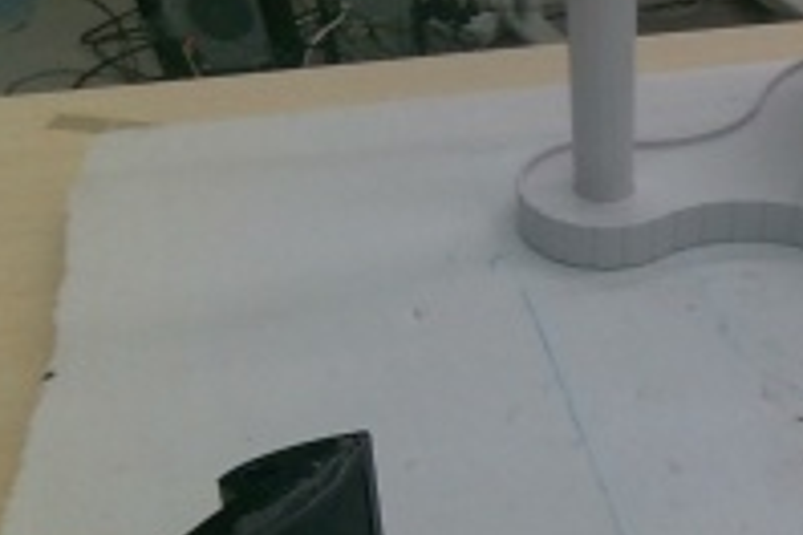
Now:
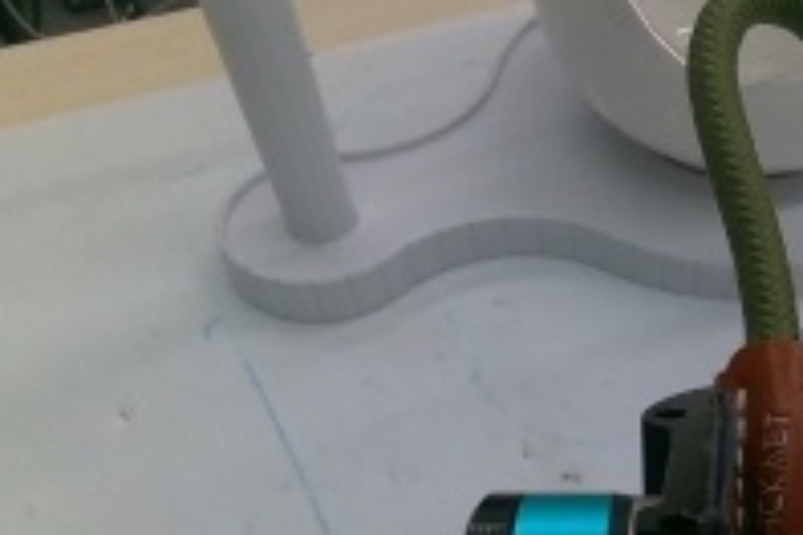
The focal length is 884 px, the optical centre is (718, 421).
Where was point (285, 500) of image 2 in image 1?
[545, 398]
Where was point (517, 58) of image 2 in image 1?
[780, 91]
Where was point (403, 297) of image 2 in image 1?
[663, 260]
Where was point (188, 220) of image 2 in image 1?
[487, 182]
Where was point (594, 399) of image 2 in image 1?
out of view
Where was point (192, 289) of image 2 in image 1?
[484, 231]
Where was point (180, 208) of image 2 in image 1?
[482, 173]
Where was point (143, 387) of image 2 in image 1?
[436, 295]
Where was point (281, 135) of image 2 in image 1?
[597, 94]
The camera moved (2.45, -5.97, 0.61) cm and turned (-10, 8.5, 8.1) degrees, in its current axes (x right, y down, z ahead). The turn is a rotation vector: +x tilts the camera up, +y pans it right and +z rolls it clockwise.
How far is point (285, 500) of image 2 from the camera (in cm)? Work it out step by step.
In image 1: (545, 398)
Lens distortion: small
Without the rotation = (545, 398) rotated by (10, -8.5, -8.1) degrees = (386, 273)
Shift in y = 273 - 500 = -227 px
Pixels from centre = 273 - 421 = -148 px
Depth = (focal length * move down - pixels from centre * move ahead) / shift = (884 * (-5.97) - (-148) * 0.61) / (-227) = (-5277.48 - (-90.28)) / (-227) = -5187.2 / (-227) = 22.9 cm
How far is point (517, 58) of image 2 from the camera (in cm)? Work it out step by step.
In image 1: (780, 91)
Lens distortion: small
Without the rotation = (780, 91) rotated by (10, -8.5, -8.1) degrees = (585, -97)
Shift in y = -97 - 58 = -155 px
Pixels from centre = -97 - 421 = -518 px
Depth = (focal length * move down - pixels from centre * move ahead) / shift = (884 * (-5.97) - (-518) * 0.61) / (-155) = (-5277.48 - (-315.98)) / (-155) = -4961.5 / (-155) = 32.0 cm
